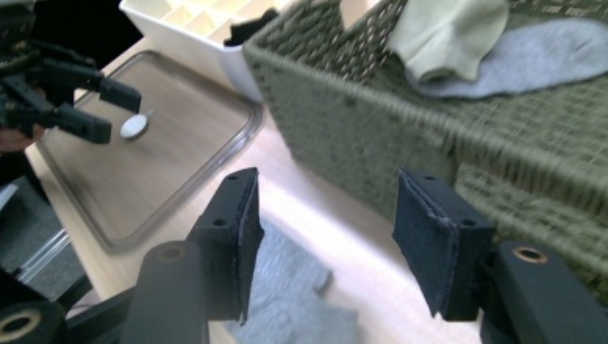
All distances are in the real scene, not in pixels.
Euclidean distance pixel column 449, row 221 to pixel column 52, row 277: 1.490 metres
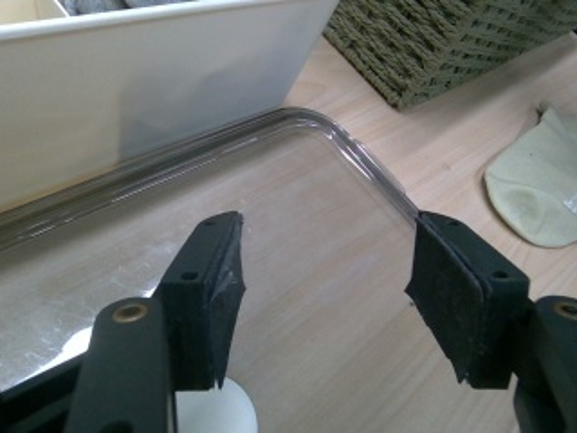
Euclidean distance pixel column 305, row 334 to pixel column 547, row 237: 0.185 metres
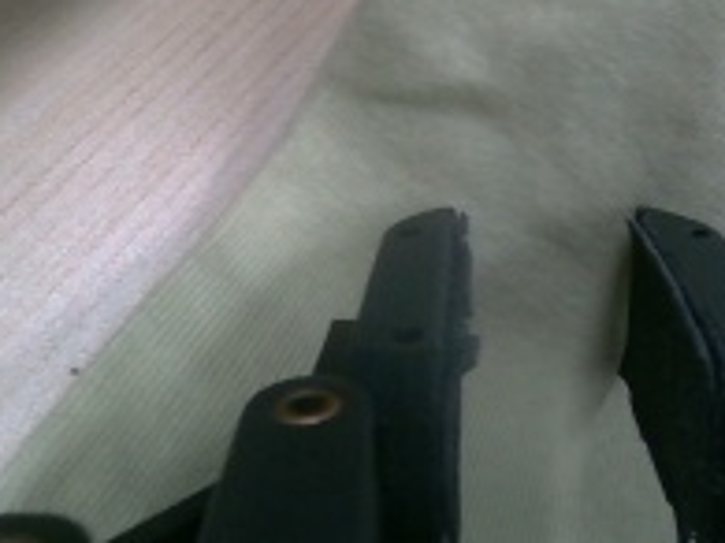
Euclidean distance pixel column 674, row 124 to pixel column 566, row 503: 0.049 metres
